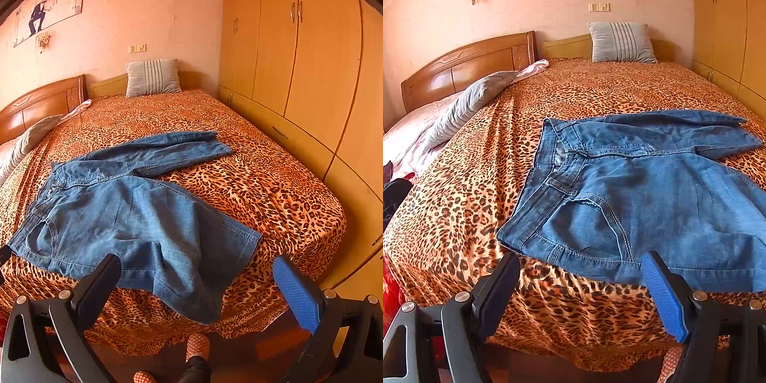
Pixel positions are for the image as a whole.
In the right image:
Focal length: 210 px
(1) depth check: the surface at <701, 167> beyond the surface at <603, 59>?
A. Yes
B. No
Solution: B
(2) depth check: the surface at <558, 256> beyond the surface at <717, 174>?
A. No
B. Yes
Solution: A
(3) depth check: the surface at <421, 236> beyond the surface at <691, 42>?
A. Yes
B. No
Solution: B
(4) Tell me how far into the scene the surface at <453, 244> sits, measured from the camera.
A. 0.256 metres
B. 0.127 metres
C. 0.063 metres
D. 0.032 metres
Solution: A
